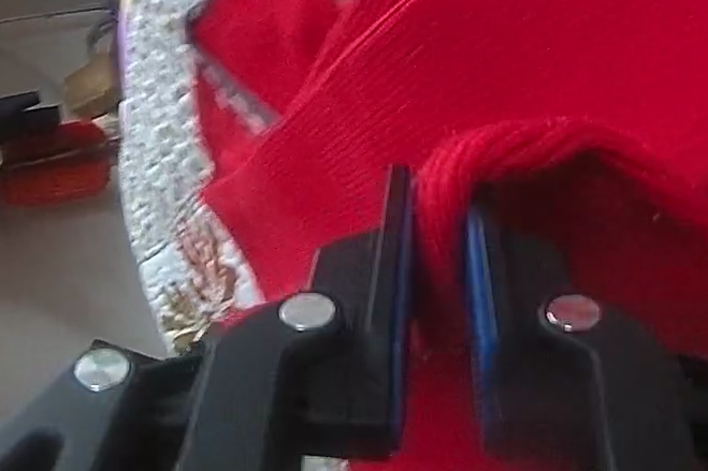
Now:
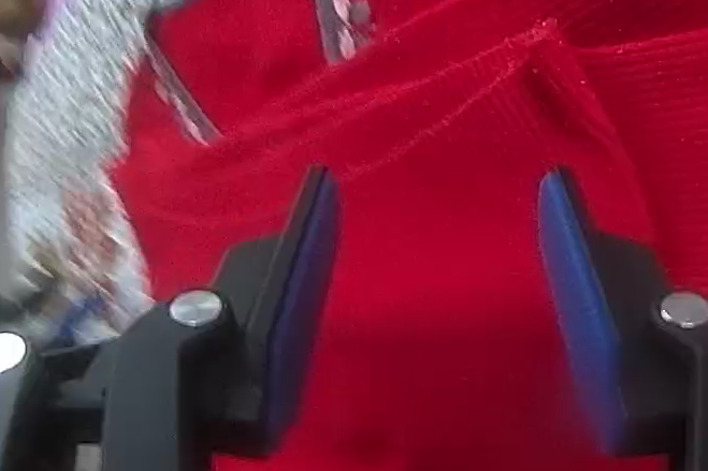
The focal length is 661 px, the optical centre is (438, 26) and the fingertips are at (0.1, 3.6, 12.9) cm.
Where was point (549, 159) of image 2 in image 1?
[571, 19]
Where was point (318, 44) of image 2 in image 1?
out of view
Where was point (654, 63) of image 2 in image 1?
out of view
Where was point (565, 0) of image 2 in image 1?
out of view
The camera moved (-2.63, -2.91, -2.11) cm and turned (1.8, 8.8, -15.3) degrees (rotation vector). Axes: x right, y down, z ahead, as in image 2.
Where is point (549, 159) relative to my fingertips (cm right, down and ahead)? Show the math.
Match in image 1: (571, 19)
Lens distortion: small
Corrected for the turn = (571, 19) rotated by (-1.8, -8.8, 15.3) degrees = (463, 61)
Disparity in y = 61 − 159 = -98 px
Pixels from centre = 61 − 26 = 35 px
Depth = (focal length × move down − pixels from centre × move ahead) / disparity = (661 × (-2.91) − 35 × (-2.11)) / (-98) = (-1923.51 − (-73.85)) / (-98) = -1849.66 / (-98) = 18.9 cm
Right of the camera = (x − centre x) × depth / focal length = (549 − 438) × 18.9 / 661 = 3.2 cm
Down from the camera = (y − centre y) × depth / focal length = (159 − 26) × 18.9 / 661 = 3.8 cm
From the fingertips = (right, down, depth) − fingertips = (3.2, 3.8, 18.9) − (0.1, 3.6, 12.9) = (3.1, 0.2, 6.0) cm
Between the fingers? no
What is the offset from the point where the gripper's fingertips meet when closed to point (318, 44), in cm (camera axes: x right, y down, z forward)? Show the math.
Match in image 1: out of view, so can't triangulate
Depth ≈ 26.2 cm
Right of the camera = (x − centre x) × depth / focal length = (318 − 438) × 26.2 / 661 = -4.8 cm
Down from the camera = (y − centre y) × depth / focal length = (44 − 26) × 26.2 / 661 = 0.7 cm
From the fingertips = (right, down, depth) − fingertips = (-4.8, 0.7, 26.2) − (0.1, 3.6, 12.9) = (-4.9, -2.9, 13.3) cm
Between the fingers? no
